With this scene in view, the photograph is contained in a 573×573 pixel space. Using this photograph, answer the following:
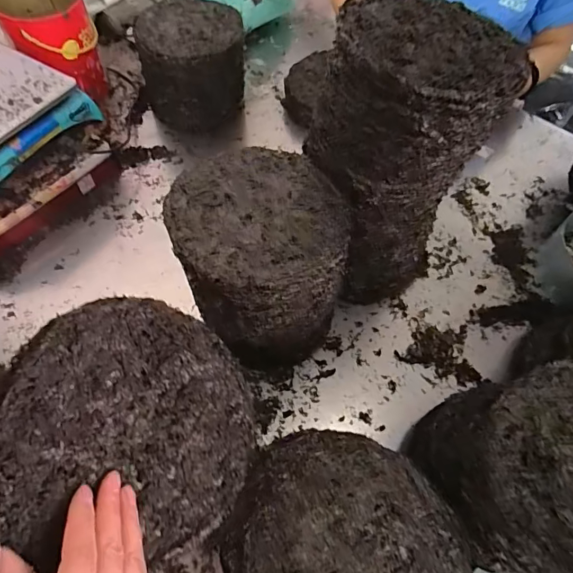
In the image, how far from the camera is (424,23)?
1.527 feet

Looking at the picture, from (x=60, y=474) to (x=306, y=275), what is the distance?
271 millimetres

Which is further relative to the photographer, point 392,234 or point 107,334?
point 392,234

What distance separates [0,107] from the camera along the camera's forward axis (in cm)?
65.5

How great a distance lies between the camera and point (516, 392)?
373 millimetres

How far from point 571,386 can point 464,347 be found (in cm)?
30.0

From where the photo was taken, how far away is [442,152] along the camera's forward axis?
18.10 inches

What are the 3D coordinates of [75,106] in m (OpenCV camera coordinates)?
(-0.356, -0.303, 0.716)

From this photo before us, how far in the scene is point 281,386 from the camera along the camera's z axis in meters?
0.619

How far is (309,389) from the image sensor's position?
62.0 cm

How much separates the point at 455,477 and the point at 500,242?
472 millimetres

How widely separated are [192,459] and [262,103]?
2.719 ft

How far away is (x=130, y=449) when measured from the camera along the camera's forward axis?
310mm

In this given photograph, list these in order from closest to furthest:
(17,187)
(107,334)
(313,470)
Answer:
1. (107,334)
2. (313,470)
3. (17,187)

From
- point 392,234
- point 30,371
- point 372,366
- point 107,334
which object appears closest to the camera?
point 30,371

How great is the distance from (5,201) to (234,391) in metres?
0.577

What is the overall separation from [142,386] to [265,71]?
0.890 metres

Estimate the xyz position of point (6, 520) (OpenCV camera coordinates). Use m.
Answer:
(-0.168, 0.141, 0.247)

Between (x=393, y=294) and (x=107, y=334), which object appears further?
(x=393, y=294)

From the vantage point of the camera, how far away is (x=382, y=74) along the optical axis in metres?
0.404

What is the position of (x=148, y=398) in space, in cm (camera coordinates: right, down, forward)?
(-10.8, 8.7, 32.4)

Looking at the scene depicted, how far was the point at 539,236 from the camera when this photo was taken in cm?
78.2

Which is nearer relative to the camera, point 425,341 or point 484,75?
point 484,75
